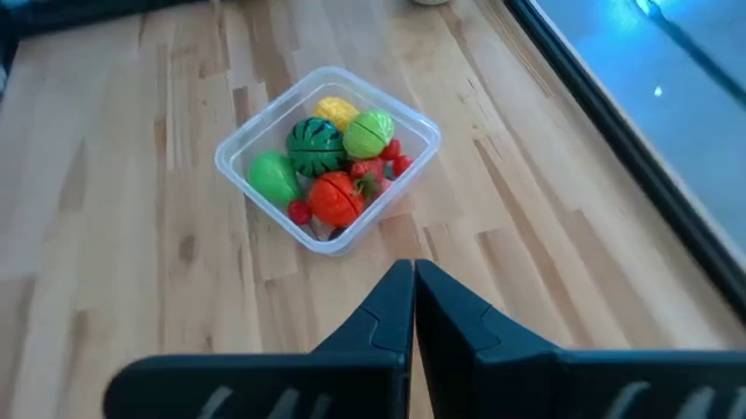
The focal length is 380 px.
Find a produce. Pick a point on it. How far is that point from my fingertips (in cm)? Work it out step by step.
Where the fingertips would meet: at (415, 276), depth: about 10.9 cm
Produce: at (332, 163), depth: about 37.0 cm
Ahead = object depth - fingertip depth = 37.0 - 10.9 = 26.1 cm
Right of the fingertips: about -5.5 cm
Down from the fingertips: about -6.5 cm
Straight-line distance = sqrt(ahead^2 + right^2 + down^2) = sqrt(26.1^2 + (-5.5)^2 + (-6.5)^2) = 27.5 cm
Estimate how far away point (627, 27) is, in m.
1.642
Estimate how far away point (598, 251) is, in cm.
36.8
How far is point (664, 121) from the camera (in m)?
1.410
